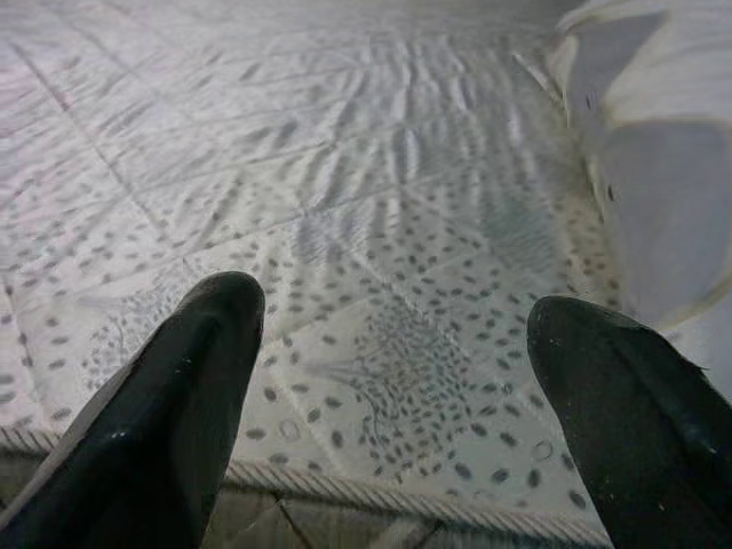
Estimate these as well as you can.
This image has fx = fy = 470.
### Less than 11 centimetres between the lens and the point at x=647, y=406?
yes

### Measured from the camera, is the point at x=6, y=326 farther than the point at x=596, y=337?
yes

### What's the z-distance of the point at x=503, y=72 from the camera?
Somewhere near 68 centimetres.

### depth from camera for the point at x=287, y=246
That's 33 centimetres.

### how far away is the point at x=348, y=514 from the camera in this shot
It's roughly 20 centimetres from the lens.

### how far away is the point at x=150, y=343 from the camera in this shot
Close to 7 centimetres.

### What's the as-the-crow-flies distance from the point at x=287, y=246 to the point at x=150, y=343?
Approximately 27 centimetres.

